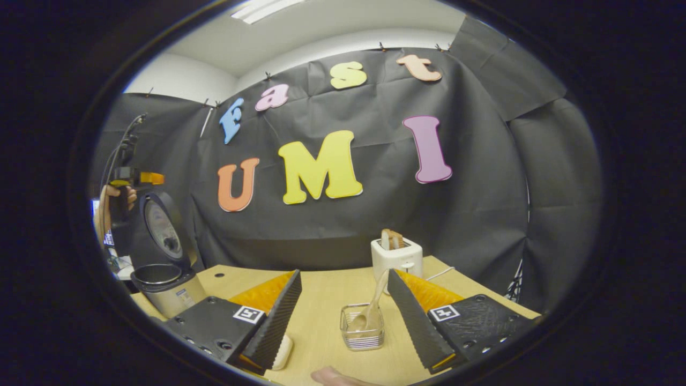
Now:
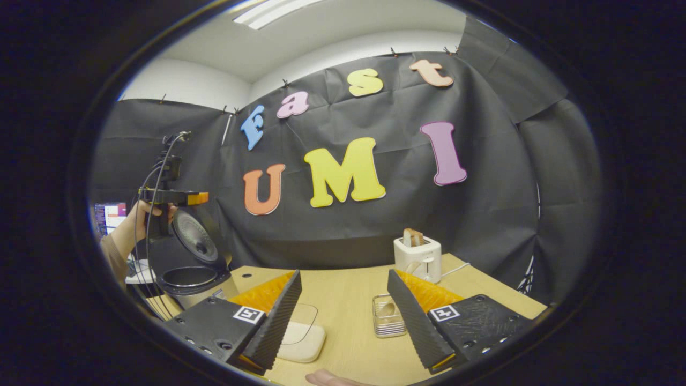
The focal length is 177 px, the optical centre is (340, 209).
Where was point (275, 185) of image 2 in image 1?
[248, 180]
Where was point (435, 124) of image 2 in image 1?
[420, 117]
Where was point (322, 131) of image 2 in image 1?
[299, 123]
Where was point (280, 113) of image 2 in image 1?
[258, 106]
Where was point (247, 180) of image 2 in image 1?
[221, 175]
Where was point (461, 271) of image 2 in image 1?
[445, 275]
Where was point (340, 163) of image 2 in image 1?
[315, 157]
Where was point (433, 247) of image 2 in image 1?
[413, 251]
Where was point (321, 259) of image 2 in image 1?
[294, 259]
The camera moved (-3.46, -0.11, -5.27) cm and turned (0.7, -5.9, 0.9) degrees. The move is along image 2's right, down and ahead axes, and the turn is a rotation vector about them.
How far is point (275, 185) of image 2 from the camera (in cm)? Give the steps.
In image 1: (248, 180)
Lens distortion: too large to triangulate
Estimated depth ≈ 92.1 cm
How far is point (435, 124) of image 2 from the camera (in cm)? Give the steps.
In image 1: (420, 117)
Lens distortion: too large to triangulate
Estimated depth ≈ 62.1 cm
